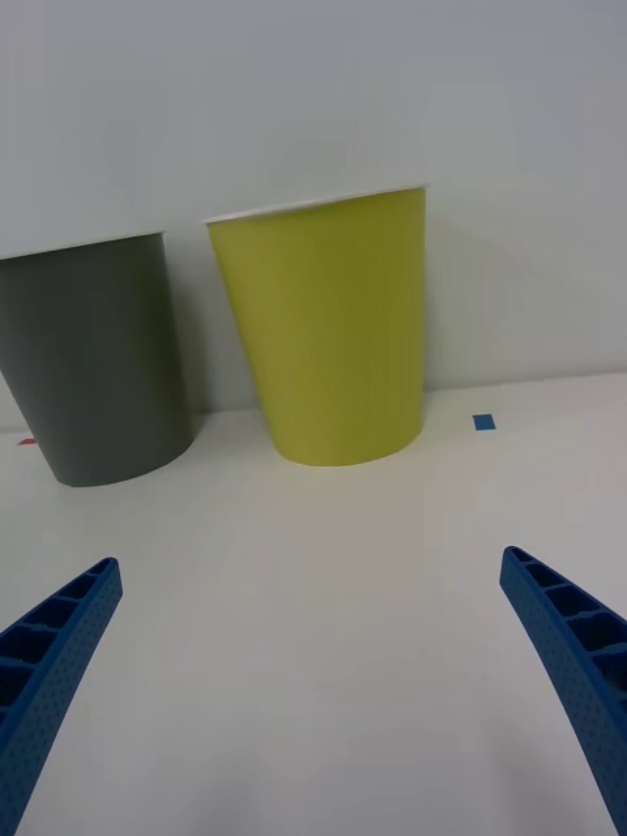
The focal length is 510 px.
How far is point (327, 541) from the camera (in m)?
0.379
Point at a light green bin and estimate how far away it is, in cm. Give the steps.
Pixel: (333, 325)
Edge pixels: (314, 201), (350, 464)
Apparent size = sqrt((350 - 314)**2 + (464 - 201)**2) = 265 px
Actual size ~ 23.1 cm
Depth = focal length * actual size / apparent size = 510 * 23.1 / 265 = 44.5 cm
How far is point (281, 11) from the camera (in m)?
0.488
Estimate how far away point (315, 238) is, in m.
0.391
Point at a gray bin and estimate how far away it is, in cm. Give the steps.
Pixel: (98, 361)
Edge pixels: (71, 247), (111, 484)
Apparent size = sqrt((111 - 71)**2 + (484 - 247)**2) = 240 px
Actual size ~ 23.3 cm
Depth = focal length * actual size / apparent size = 510 * 23.3 / 240 = 49.5 cm
